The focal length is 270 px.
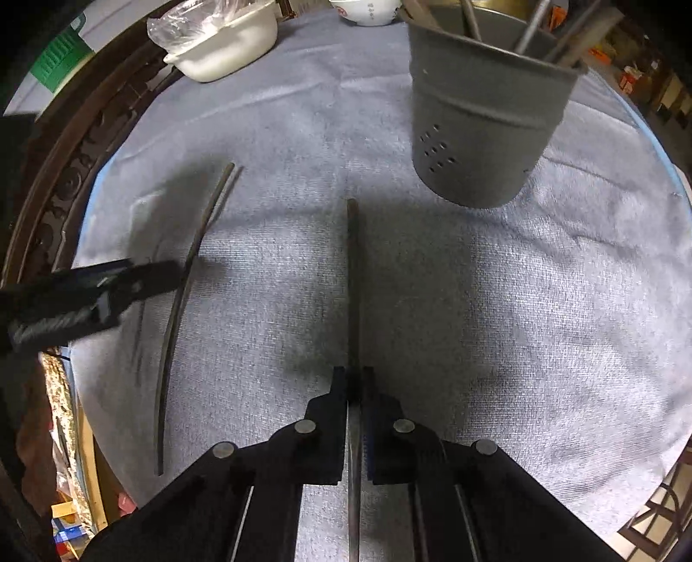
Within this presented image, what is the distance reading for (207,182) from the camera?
0.18 metres

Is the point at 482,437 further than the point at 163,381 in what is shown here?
No

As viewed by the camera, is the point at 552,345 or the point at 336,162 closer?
the point at 552,345

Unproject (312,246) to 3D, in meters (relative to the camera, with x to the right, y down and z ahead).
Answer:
(-0.021, -0.033, 0.146)

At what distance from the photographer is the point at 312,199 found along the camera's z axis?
15.4 centimetres

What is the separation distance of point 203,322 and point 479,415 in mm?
169

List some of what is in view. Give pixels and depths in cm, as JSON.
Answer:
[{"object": "grey utensil holder", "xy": [484, 129], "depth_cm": 7.9}]

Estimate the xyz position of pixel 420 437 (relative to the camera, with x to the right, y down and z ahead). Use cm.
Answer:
(2.1, 4.0, 7.1)

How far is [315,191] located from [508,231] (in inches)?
4.63

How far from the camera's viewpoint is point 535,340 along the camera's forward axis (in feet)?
0.38

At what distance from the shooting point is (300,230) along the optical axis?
150 millimetres

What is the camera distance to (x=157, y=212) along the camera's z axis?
0.19 meters

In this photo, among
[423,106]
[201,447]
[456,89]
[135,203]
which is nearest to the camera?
[456,89]

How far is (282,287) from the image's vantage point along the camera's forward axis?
14.5cm

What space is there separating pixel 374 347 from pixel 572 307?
0.12m

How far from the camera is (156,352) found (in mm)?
155

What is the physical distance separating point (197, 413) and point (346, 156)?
195 millimetres

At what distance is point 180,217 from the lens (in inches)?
6.95
